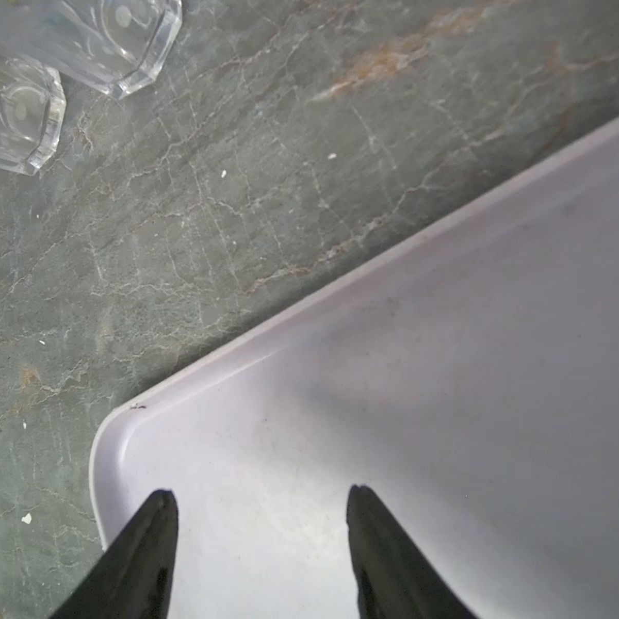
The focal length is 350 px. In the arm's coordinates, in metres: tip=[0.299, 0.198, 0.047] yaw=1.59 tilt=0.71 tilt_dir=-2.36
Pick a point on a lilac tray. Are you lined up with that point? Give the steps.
Lilac tray: at (524, 375)
Spot straight below the gripper: (308, 458)
Offset right in the picture ~ 0.064 m
Offset up in the picture ~ 0.033 m
Picture right, in the arm's axes = (cos(yaw), sin(yaw)) = (cos(1.59), sin(1.59)) = (-0.019, 1.000)
Picture up, in the arm's axes = (-sin(yaw), cos(yaw)) = (-1.000, -0.019)
Move = offset right * picture right + offset up * picture up = 0.064 * (-0.019, 1.000) + 0.033 * (-1.000, -0.019) = (-0.034, 0.063) m
New position = tip + move = (0.299, 0.198) + (-0.034, 0.063) = (0.265, 0.261) m
Distance to move = sqrt((-0.034)**2 + 0.063**2) = 0.072 m
Lined up (within 0.02 m)? 0.072 >= 0.02, so no
